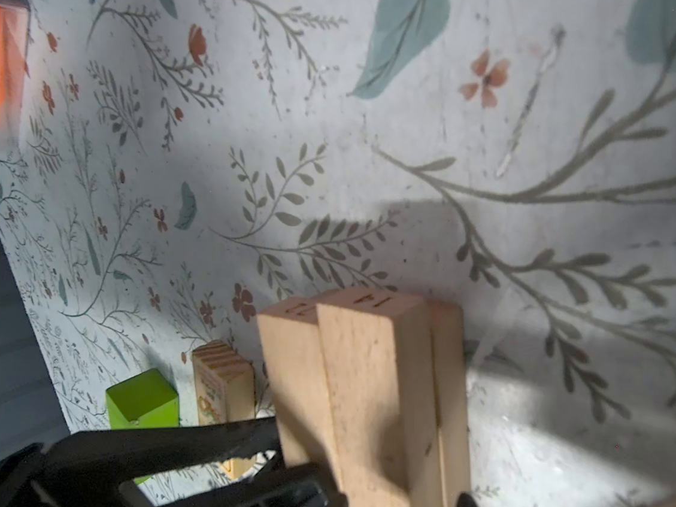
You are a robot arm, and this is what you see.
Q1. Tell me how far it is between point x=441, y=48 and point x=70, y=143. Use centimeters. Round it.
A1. 26 centimeters

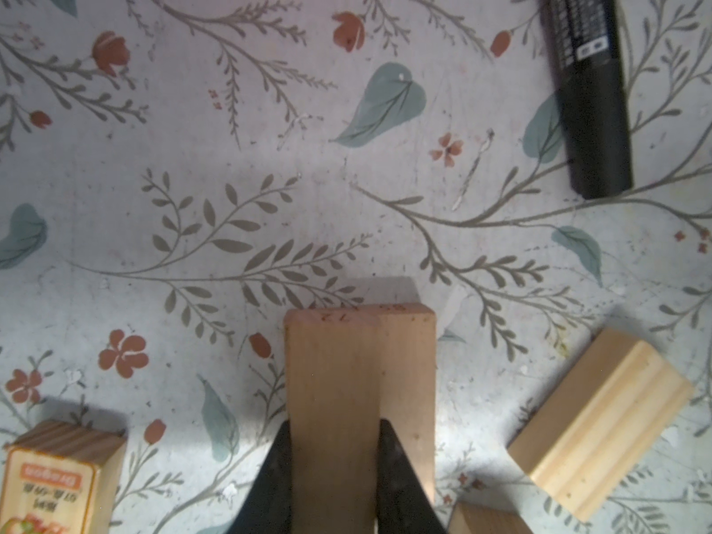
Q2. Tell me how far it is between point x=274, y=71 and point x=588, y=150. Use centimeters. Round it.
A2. 11 centimeters

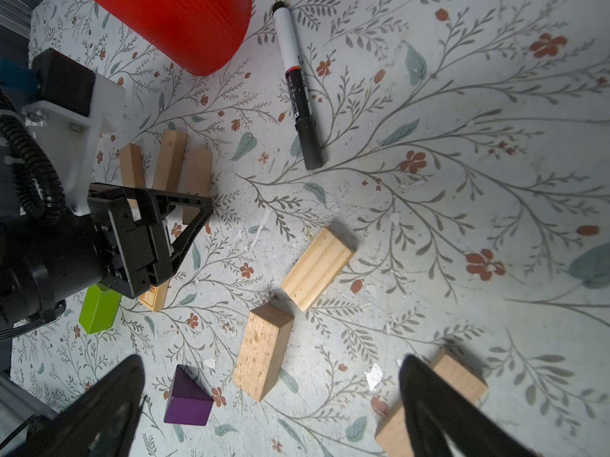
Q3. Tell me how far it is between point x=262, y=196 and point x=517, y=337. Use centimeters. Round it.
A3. 20 centimeters

